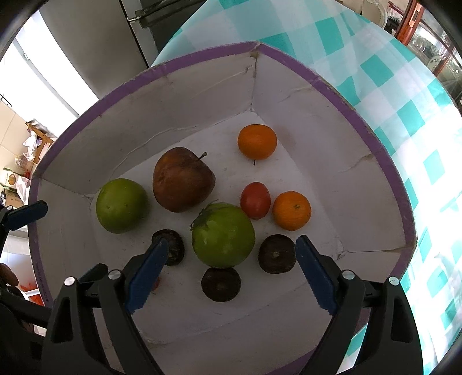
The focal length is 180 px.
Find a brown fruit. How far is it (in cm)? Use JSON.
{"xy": [183, 181], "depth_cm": 15.2}
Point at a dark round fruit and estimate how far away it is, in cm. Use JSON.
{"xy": [220, 284], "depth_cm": 15.4}
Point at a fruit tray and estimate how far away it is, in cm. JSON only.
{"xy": [195, 102], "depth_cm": 18.0}
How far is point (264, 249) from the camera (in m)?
0.165
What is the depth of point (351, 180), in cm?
14.4
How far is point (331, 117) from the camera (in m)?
0.132
